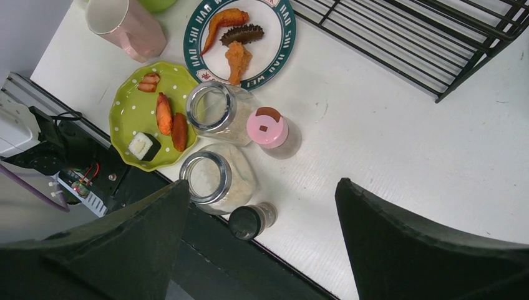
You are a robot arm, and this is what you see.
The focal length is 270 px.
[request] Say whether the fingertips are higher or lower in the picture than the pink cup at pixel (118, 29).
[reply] In the picture, the fingertips appear lower than the pink cup at pixel (118, 29).
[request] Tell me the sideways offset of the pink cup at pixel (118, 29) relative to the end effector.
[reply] Something like 8.7 inches left.
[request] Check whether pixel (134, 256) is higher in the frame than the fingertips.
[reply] No.
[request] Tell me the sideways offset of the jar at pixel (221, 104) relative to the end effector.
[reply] Something like 2.2 inches left.
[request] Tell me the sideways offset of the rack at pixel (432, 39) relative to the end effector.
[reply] Something like 9.7 inches right.
